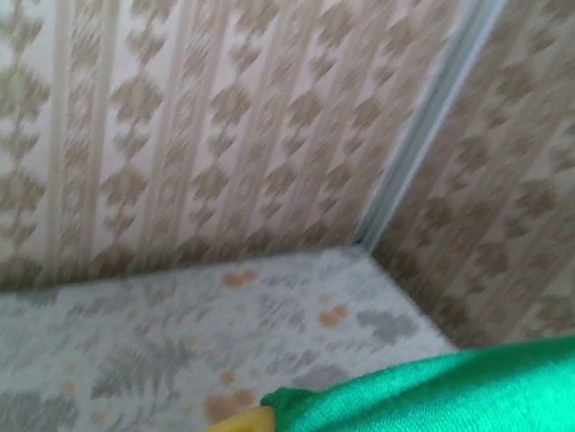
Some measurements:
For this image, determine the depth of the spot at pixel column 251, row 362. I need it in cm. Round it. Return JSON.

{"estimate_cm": 72}

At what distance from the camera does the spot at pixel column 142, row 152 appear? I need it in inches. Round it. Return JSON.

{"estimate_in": 27}

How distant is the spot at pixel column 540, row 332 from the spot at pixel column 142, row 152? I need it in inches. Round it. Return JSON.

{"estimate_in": 28}

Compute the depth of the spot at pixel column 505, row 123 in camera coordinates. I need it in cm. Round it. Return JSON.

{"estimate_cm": 86}

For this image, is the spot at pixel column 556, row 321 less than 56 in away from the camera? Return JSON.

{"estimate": true}

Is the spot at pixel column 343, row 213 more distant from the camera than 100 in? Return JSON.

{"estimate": false}

